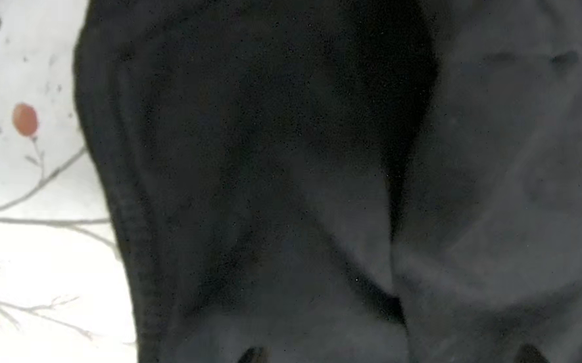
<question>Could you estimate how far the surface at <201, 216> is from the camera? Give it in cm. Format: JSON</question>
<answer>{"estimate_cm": 13.7}</answer>
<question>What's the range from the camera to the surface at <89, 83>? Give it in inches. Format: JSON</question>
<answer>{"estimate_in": 5.0}</answer>
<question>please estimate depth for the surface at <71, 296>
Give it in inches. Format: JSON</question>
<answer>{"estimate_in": 5.7}</answer>
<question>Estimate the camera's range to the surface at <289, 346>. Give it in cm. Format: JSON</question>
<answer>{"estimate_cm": 14.0}</answer>
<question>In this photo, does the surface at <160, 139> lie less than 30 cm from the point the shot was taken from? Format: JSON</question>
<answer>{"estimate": true}</answer>
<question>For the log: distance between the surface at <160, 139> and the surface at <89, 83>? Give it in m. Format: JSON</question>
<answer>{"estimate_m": 0.021}</answer>
